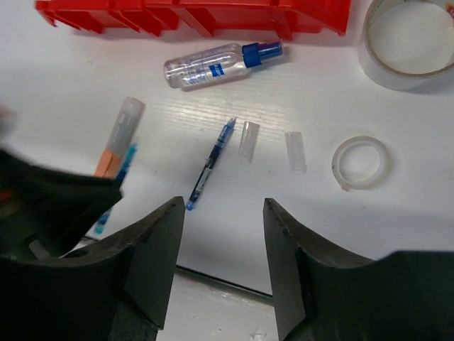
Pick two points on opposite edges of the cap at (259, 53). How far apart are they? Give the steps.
True size ≈ 3.8 cm
Edges: (243, 57), (281, 49)
Apparent size = sqrt((281 - 243)^2 + (57 - 49)^2) = 39 px
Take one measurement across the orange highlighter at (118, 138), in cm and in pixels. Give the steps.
True size ≈ 2.5 cm
Edges: (111, 135), (130, 143)
Apparent size = sqrt((130 - 111)^2 + (143 - 135)^2) = 21 px
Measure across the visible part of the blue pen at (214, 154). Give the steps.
True size ≈ 12.1 cm
Edges: (188, 209), (233, 118)
Apparent size = sqrt((233 - 188)^2 + (209 - 118)^2) = 102 px
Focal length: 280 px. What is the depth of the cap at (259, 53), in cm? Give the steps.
Distance from the camera = focal length * true size / apparent size = 280 * 3.8 / 39 = 27.3 cm
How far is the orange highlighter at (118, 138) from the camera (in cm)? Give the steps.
Distance from the camera = focal length * true size / apparent size = 280 * 2.5 / 21 = 33.3 cm
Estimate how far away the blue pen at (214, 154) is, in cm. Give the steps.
Distance from the camera = focal length * true size / apparent size = 280 * 12.1 / 102 = 33.2 cm
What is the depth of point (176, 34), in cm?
33.0
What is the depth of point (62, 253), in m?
0.233
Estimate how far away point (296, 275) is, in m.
0.071
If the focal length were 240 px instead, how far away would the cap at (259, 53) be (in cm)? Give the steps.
Distance from the camera = focal length * true size / apparent size = 240 * 3.8 / 39 = 23.4 cm
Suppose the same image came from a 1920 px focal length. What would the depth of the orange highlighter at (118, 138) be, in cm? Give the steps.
Distance from the camera = focal length * true size / apparent size = 1920 * 2.5 / 21 = 228.6 cm
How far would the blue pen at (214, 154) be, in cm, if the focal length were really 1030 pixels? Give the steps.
Distance from the camera = focal length * true size / apparent size = 1030 * 12.1 / 102 = 122.2 cm
